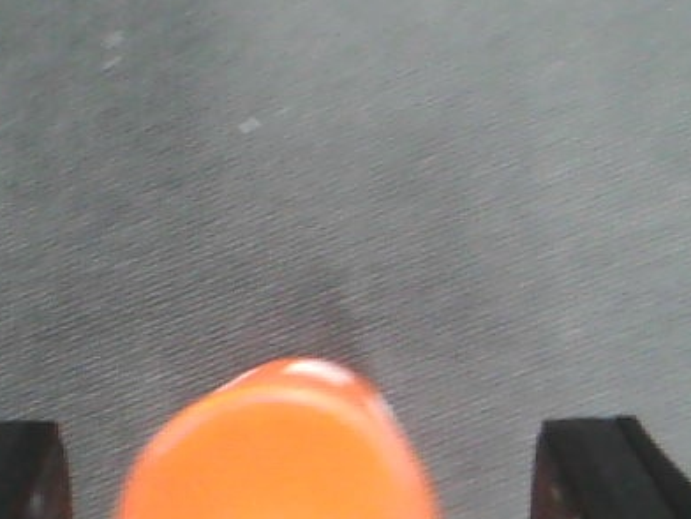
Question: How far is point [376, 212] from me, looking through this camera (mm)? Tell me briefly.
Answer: Depth: 205 mm.

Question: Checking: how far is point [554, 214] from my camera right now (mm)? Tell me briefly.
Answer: It's about 204 mm away.

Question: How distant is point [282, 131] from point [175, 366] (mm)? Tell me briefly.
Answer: Just about 61 mm.

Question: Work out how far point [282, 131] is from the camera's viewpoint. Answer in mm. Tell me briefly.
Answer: It's 206 mm away.

